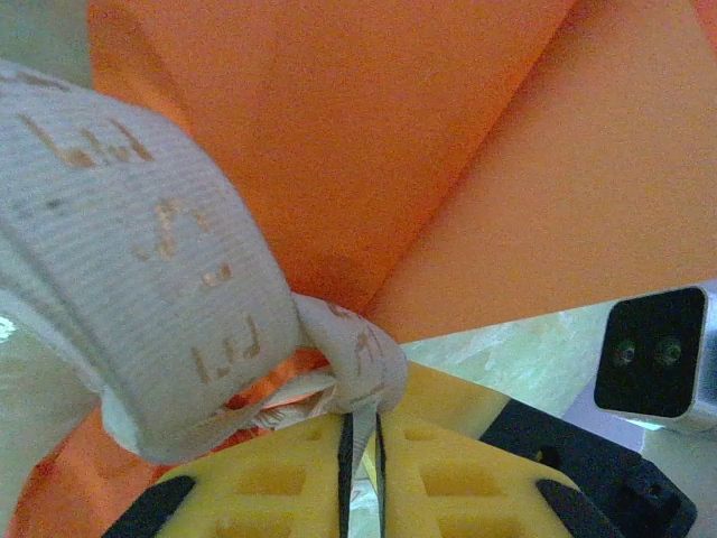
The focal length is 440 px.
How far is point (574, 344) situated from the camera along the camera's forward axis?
374mm

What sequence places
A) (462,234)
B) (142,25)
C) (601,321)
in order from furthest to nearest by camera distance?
(601,321) → (462,234) → (142,25)

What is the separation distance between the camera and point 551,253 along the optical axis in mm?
70

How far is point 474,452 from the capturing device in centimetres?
7.2

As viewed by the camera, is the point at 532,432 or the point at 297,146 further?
the point at 532,432

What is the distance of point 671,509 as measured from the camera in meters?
0.102

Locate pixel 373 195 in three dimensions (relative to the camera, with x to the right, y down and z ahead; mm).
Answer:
(3, -12, 73)

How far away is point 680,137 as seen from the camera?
62 millimetres

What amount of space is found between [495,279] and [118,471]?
3.41 inches

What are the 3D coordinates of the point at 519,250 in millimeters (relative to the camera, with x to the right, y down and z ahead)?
(27, -3, 73)

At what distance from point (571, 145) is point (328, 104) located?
0.038m

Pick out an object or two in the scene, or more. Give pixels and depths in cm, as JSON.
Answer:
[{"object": "orange paper", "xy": [448, 168], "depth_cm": 7.5}, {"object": "ribbon", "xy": [146, 291], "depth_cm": 4.2}]

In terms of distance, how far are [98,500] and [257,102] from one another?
8.9 cm

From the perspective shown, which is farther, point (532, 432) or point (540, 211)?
point (532, 432)

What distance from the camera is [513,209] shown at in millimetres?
73

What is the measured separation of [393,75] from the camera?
62 mm

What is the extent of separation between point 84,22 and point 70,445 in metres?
0.088

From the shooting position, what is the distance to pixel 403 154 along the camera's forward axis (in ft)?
0.231
